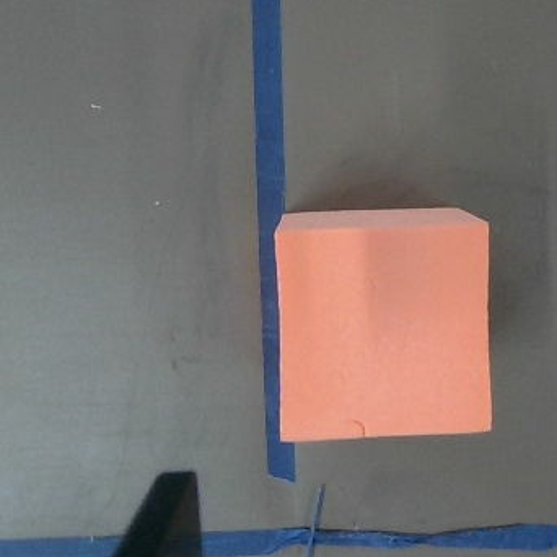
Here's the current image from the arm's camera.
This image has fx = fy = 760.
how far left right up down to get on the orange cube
left by 0.9 centimeters, up by 3.2 centimeters

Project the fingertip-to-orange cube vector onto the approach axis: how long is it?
5.4 centimeters

